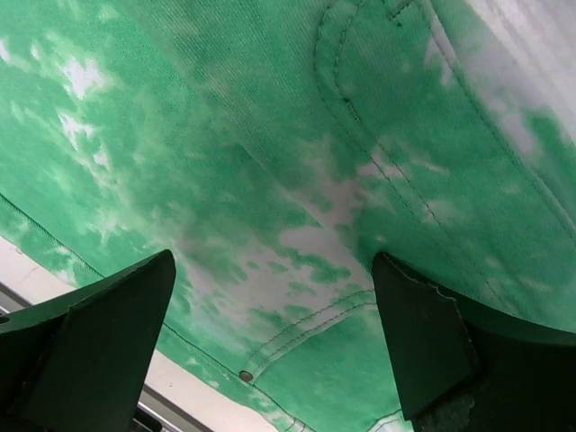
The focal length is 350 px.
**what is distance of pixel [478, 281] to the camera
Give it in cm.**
Roughly 13.4 centimetres from the viewpoint.

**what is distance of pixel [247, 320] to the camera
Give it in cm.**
Roughly 18.1 centimetres from the viewpoint.

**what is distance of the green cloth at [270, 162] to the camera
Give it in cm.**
Roughly 13.2 centimetres from the viewpoint.

